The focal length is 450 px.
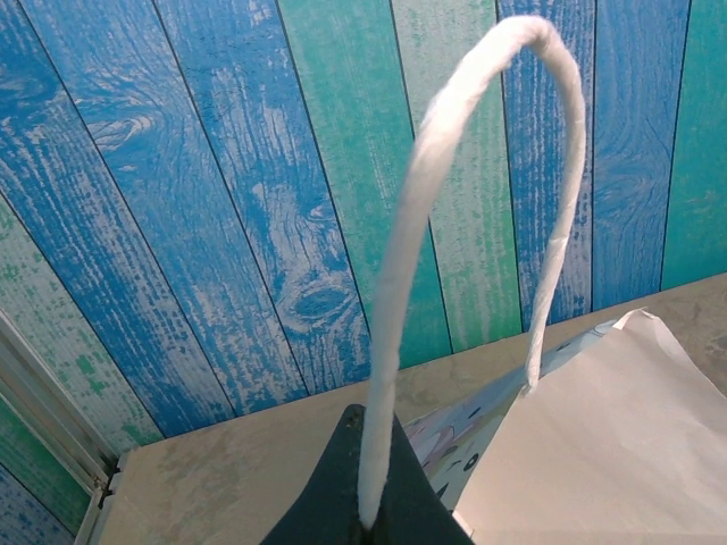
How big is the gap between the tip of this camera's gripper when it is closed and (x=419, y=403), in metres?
0.42

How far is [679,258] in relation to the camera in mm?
556

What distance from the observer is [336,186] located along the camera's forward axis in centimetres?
45.0

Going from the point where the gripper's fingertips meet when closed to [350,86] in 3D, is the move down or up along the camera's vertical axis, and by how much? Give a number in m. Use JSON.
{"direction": "up", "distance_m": 0.205}

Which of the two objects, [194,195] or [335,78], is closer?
[335,78]

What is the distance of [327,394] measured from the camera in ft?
1.76

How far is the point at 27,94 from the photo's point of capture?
368 millimetres

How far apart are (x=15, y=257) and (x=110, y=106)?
0.18 m

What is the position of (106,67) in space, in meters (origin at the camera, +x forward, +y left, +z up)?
(0.369, 0.218, 0.173)

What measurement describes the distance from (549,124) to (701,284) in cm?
29.9

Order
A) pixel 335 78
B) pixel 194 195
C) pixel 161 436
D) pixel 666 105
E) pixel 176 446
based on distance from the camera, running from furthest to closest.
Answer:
1. pixel 161 436
2. pixel 176 446
3. pixel 666 105
4. pixel 194 195
5. pixel 335 78

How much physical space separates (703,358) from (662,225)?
16.5 centimetres

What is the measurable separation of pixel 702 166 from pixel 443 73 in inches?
13.04

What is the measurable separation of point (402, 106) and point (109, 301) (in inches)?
14.24

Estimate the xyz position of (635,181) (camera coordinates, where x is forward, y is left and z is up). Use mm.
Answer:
(498, -306, 104)

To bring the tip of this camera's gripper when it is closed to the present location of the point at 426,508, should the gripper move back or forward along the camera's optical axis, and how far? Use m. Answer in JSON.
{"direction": "back", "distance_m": 0.039}

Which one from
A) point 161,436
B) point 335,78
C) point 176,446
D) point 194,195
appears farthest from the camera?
point 161,436

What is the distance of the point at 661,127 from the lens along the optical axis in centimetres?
47.3

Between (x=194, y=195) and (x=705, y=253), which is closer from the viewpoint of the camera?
(x=194, y=195)

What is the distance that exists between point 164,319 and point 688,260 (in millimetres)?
641

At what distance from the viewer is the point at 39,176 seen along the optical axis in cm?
39.8

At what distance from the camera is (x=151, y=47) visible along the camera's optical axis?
368mm

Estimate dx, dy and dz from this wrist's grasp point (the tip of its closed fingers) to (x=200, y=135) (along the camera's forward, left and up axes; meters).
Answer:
(0.311, 0.153, 0.160)

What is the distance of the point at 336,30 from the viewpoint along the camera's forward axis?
38.6 centimetres

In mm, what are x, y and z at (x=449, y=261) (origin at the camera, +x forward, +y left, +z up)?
(510, -96, 13)

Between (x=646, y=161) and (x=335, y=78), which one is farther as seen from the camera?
(x=646, y=161)

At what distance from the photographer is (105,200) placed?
1.371ft
